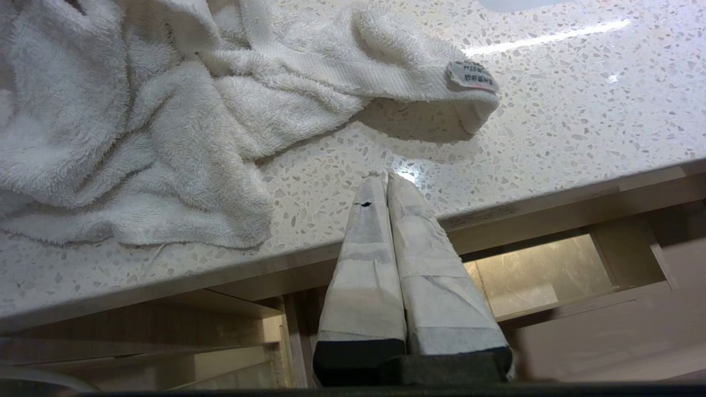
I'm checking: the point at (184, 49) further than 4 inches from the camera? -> yes
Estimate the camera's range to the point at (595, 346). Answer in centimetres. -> 70.1 centimetres
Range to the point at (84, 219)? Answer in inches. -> 6.7 inches
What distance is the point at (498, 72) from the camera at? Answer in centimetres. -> 21.7 centimetres
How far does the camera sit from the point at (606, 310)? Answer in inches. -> 28.5 inches
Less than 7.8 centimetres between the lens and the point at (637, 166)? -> no
